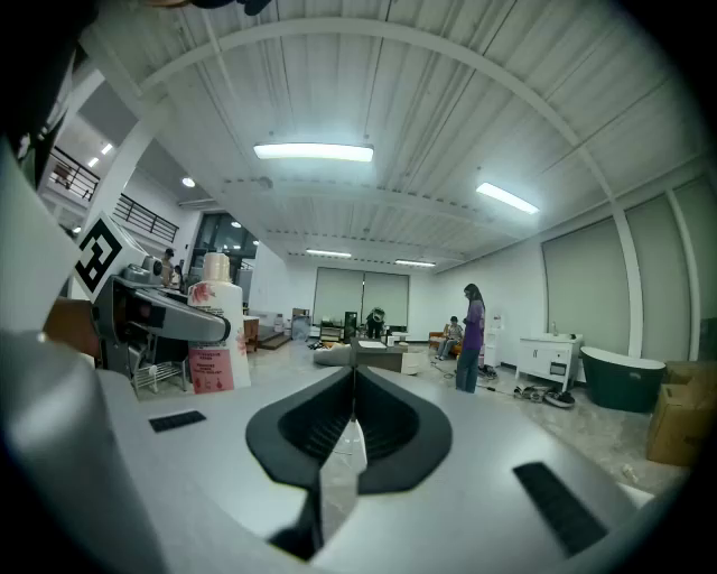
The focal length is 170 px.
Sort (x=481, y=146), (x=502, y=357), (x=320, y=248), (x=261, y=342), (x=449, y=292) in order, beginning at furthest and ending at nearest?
(x=449, y=292)
(x=320, y=248)
(x=261, y=342)
(x=502, y=357)
(x=481, y=146)

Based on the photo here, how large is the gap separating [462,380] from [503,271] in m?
2.764

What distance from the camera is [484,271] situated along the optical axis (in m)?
3.743

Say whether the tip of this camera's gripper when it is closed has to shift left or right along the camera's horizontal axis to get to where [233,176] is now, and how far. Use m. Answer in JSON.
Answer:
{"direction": "left", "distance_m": 1.844}

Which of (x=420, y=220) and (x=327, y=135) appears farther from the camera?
(x=420, y=220)

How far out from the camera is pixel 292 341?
15.627ft

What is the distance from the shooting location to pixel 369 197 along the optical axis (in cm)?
226.1

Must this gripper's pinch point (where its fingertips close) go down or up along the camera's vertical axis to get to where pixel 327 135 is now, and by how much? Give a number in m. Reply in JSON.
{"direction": "up", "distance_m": 1.619}

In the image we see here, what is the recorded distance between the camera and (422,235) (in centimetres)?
363.2

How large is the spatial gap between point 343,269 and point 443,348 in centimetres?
389.6

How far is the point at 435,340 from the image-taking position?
4707mm

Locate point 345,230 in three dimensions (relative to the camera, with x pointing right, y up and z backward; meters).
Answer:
(-0.294, 1.219, -3.704)

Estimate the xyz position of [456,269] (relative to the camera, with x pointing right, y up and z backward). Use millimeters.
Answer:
(3057, 467, -4863)

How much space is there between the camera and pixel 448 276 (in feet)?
17.200

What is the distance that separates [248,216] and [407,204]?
10.069 ft

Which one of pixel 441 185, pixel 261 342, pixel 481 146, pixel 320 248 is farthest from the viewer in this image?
pixel 320 248

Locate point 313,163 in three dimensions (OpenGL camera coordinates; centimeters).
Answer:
(-57.1, 152.3, -182.4)

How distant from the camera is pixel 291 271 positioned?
5.701 meters

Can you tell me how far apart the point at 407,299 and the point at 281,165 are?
5.211 metres

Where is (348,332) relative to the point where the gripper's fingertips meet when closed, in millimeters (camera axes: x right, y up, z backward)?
(-302, -1472, -5171)

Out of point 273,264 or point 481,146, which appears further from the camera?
point 273,264

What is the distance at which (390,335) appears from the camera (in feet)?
6.327

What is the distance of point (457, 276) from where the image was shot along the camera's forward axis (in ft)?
15.694

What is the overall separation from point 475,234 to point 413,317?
3383 millimetres

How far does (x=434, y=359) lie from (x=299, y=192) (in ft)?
14.370

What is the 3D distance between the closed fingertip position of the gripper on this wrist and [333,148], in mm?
1774

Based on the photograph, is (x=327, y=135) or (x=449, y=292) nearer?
(x=327, y=135)
